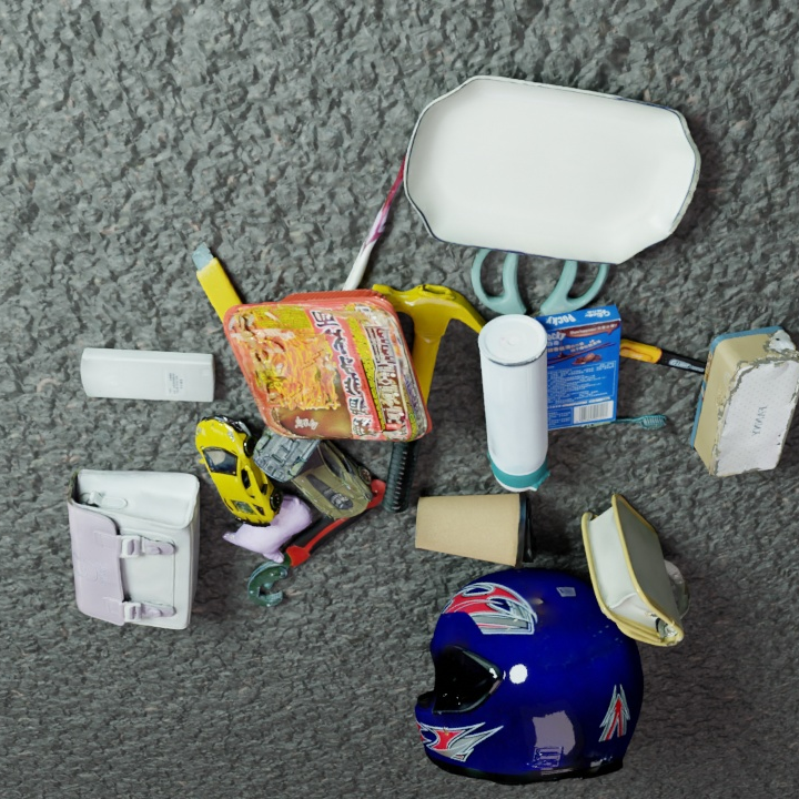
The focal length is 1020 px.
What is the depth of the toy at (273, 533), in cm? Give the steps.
Edges: (233, 544), (302, 500)
Real span across the line of sight ≈ 9.7 cm
Apparent span = sqrt((302 - 233)^2 + (544 - 500)^2) = 82 px
Distance from the camera = focal length * real span / apparent span = 1020 * 9.7 / 82 = 120.7 cm
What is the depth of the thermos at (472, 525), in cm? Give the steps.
Edges: (415, 530), (529, 530)
Real span across the line of sight ≈ 13.5 cm
Apparent span = 529 - 415 = 114 px
Distance from the camera = focal length * real span / apparent span = 1020 * 13.5 / 114 = 120.8 cm
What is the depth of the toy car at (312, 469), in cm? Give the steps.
Edges: (263, 432), (369, 507)
Real span across the line of sight ≈ 14.6 cm
Apparent span = sqrt((369 - 263)^2 + (507 - 432)^2) = 130 px
Distance from the camera = focal length * real span / apparent span = 1020 * 14.6 / 130 = 114.6 cm
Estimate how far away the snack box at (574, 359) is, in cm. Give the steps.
Edges: (581, 309), (580, 426)
Real span across the line of sight ≈ 12.3 cm
Apparent span = sqrt((581 - 580)^2 + (426 - 309)^2) = 117 px
Distance from the camera = focal length * real span / apparent span = 1020 * 12.3 / 117 = 107.2 cm
